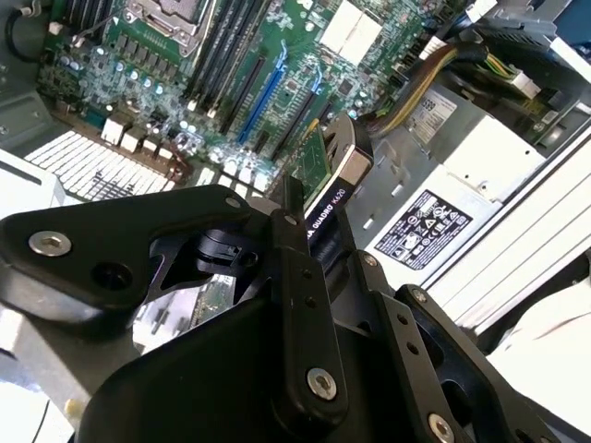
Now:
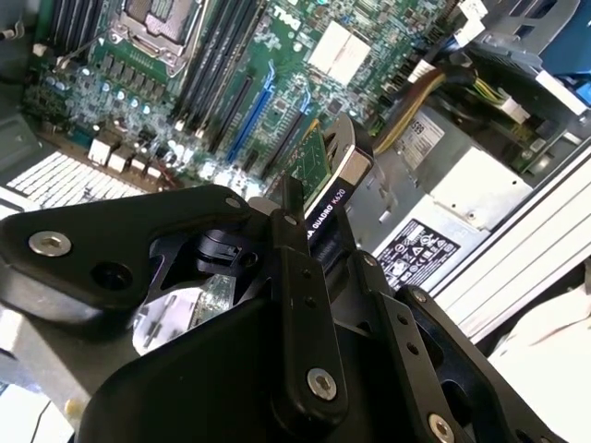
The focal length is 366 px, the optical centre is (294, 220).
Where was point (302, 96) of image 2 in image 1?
[313, 76]
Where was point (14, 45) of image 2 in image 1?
[31, 23]
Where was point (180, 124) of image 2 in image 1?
[192, 104]
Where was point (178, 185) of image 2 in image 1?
[189, 167]
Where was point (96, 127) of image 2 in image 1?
[109, 108]
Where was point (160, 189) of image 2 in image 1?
[170, 172]
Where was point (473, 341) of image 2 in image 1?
[478, 330]
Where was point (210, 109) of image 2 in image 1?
[222, 89]
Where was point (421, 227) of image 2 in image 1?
[434, 198]
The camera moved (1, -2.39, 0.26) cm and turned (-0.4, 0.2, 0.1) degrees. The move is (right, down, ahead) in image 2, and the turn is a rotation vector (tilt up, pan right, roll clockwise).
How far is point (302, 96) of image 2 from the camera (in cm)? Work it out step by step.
Match in image 1: (313, 76)
Lens distortion: small
Without the rotation = (313, 76) rotated by (0.4, -0.2, -0.1) degrees = (312, 73)
Parallax in y = 73 - 96 = -23 px
Pixels from centre = 73 - 220 = -147 px
Depth = (focal length · move down - pixels from centre · move ahead) / parallax = (366 · (-2.39) - (-147) · 0.26) / (-23) = (-874.74 - (-38.22)) / (-23) = -836.52 / (-23) = 36.4 cm
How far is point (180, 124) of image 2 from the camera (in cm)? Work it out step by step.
Match in image 1: (192, 104)
Lens distortion: small
Without the rotation = (192, 104) rotated by (0.4, -0.2, -0.1) degrees = (190, 101)
Parallax in y = 101 - 124 = -23 px
Pixels from centre = 101 - 220 = -119 px
Depth = (focal length · move down - pixels from centre · move ahead) / parallax = (366 · (-2.39) - (-119) · 0.26) / (-23) = (-874.74 - (-30.94)) / (-23) = -843.8 / (-23) = 36.7 cm
